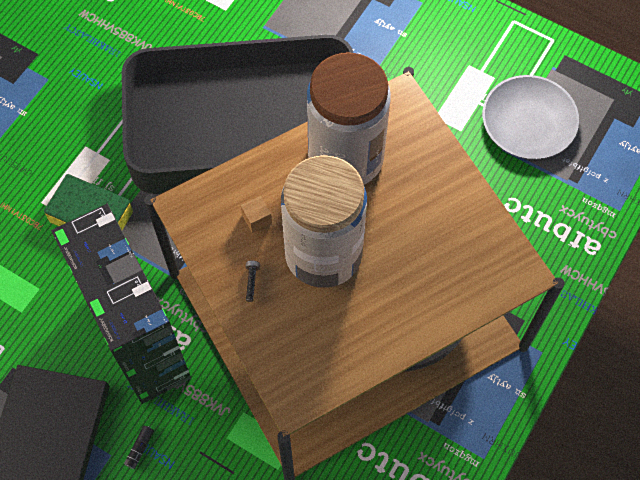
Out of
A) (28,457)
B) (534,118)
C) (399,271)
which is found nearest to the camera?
(399,271)

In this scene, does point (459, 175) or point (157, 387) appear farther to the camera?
point (157, 387)

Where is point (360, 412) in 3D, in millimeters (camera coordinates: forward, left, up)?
(1273, -48, -205)

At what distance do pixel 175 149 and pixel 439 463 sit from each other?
0.53 m

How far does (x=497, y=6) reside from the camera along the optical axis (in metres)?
1.51

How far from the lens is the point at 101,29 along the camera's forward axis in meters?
1.50

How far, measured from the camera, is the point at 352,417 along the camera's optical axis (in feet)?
4.17

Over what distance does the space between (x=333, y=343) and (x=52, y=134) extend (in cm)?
56.2

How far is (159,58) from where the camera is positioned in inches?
56.36

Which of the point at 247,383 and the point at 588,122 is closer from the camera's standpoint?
the point at 247,383

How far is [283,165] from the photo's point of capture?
1.17 metres

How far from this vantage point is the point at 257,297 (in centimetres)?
110.8

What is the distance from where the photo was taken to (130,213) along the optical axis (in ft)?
4.52

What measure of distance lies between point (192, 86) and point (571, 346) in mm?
606

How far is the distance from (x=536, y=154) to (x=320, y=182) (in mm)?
501

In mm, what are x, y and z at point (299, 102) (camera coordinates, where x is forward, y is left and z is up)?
(1448, 28, 185)

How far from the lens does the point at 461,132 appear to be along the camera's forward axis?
4.699 ft
